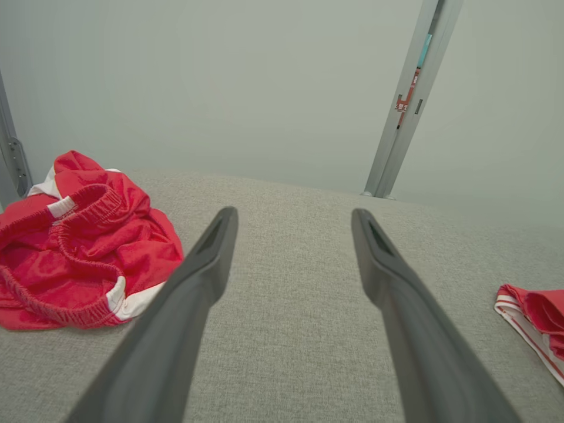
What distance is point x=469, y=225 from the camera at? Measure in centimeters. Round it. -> approximately 43 centimeters
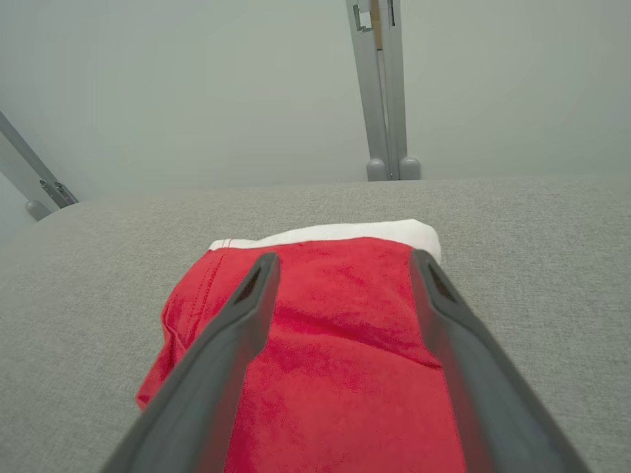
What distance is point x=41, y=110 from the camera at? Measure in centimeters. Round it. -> approximately 83 centimeters
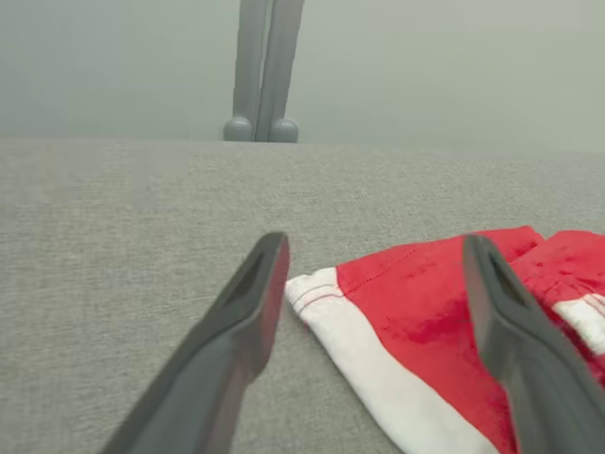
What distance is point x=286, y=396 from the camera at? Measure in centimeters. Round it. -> approximately 18 centimeters
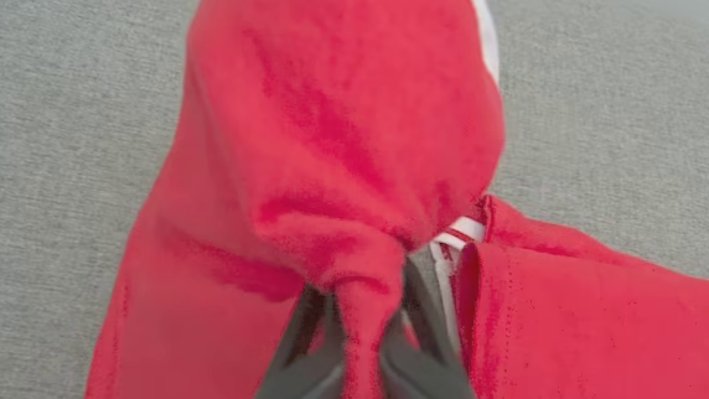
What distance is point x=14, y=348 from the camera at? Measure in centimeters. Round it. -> approximately 21 centimeters
